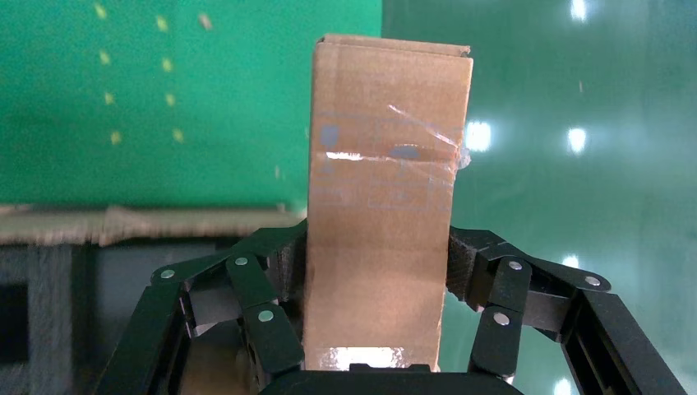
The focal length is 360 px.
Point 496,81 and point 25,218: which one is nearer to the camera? point 25,218
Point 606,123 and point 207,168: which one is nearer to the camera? point 207,168
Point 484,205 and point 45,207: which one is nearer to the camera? point 45,207
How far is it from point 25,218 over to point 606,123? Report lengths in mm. 1008 millimetres
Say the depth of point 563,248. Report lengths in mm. 740 millimetres
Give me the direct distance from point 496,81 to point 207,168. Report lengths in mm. 526 millimetres
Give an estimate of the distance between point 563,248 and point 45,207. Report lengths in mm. 880 millimetres
